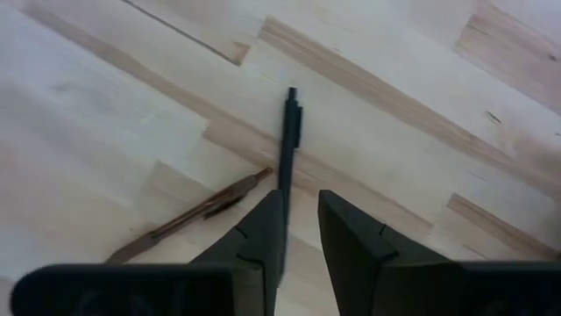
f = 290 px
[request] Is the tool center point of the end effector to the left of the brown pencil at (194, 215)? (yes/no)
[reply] No.
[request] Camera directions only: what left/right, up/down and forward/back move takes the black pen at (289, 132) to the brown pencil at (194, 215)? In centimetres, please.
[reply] Left 7.1 cm, down 6.2 cm, forward 0.3 cm.
